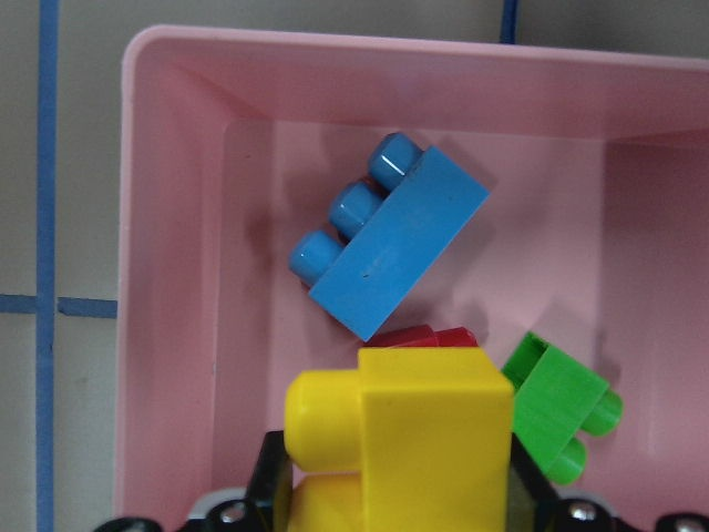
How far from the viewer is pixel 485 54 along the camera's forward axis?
0.18 metres

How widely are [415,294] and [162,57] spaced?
0.17 meters

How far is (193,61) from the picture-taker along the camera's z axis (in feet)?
0.64

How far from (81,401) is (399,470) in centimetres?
24.0

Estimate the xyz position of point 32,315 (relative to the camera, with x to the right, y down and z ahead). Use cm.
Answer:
(-18.3, 2.7, 28.9)

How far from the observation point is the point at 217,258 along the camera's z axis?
0.919ft

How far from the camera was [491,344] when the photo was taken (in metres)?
0.29

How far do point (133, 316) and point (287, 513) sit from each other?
95 millimetres

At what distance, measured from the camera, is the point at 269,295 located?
0.29 metres

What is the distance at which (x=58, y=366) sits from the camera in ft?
0.96

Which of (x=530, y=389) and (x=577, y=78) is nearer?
(x=577, y=78)

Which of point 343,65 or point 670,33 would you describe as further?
point 670,33

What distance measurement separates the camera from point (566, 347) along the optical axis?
291 millimetres

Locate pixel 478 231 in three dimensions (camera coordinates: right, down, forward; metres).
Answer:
(0.067, -0.021, 0.285)

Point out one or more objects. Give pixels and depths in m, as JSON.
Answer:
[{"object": "blue block", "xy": [400, 251], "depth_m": 0.250}, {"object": "red block", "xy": [428, 337], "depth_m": 0.259}, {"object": "yellow block", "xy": [421, 432], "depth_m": 0.123}]

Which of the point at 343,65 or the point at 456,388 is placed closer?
the point at 456,388

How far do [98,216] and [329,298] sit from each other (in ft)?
0.47

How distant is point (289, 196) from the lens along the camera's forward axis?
282 millimetres
